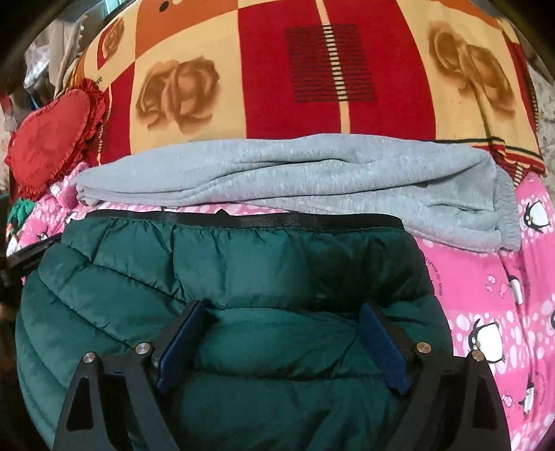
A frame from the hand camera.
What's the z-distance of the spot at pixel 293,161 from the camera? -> 9.1 inches.
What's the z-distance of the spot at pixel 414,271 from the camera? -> 4.4 inches.
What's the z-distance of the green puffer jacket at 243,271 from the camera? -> 4.9 inches.
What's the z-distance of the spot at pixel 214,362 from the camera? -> 3.6 inches.
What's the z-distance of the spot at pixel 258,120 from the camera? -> 10.4 inches.
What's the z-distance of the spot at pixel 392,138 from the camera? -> 8.7 inches.
